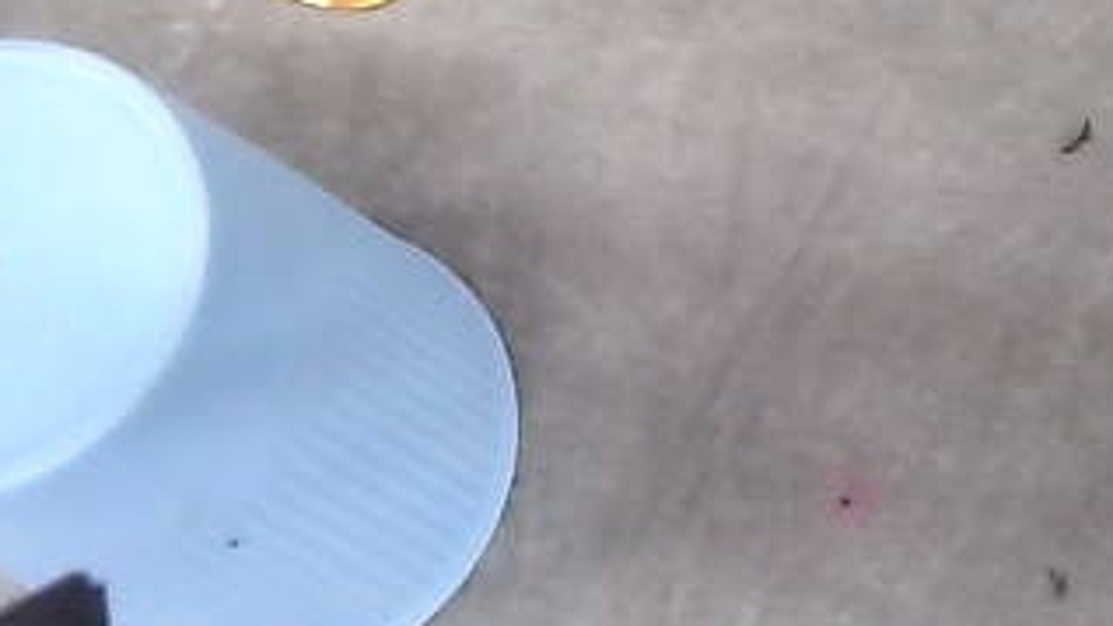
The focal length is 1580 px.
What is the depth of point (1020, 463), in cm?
27.3
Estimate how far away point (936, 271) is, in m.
0.285
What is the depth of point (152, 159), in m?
0.185
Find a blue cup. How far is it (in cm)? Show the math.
Pixel: (54, 319)
Edges: (9, 576), (253, 147)
Size in pixels = sqrt((253 - 9)^2 + (576 - 147)^2) = 494 px
True size: about 6.0 cm
Depth = focal length * true size / size in pixels = 1580 * 6.0 / 494 = 19.2 cm
